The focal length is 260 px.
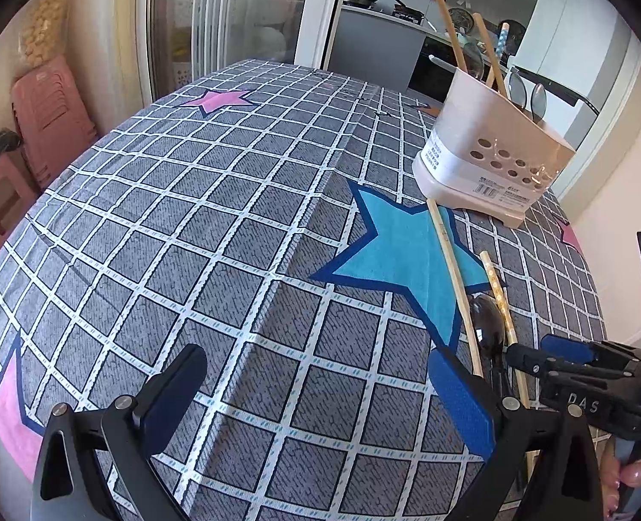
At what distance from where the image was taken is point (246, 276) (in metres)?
0.163

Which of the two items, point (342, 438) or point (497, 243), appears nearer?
point (342, 438)

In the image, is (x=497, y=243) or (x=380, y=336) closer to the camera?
(x=380, y=336)

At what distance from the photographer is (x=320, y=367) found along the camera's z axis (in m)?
0.139

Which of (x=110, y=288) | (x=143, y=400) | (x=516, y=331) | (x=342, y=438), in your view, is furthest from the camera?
(x=516, y=331)

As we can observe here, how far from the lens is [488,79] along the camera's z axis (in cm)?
18.5

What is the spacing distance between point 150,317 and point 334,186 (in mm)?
179

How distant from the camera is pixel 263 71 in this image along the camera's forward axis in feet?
1.405

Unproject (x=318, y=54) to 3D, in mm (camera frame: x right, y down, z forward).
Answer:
(-3, -477, 475)

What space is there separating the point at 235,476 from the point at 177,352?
7.6 cm

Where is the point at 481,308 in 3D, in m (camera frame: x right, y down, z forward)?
(0.127, 0.037, 0.179)

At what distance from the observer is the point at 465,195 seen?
0.235 metres

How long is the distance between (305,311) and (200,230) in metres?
0.097

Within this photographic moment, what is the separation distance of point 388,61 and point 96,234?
2.007 meters

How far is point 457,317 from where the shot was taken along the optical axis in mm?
173

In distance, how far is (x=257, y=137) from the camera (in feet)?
0.854

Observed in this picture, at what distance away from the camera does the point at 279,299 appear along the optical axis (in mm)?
157

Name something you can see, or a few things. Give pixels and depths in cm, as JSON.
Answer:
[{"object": "grey grid-patterned tablecloth", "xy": [211, 217], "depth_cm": 18.6}]
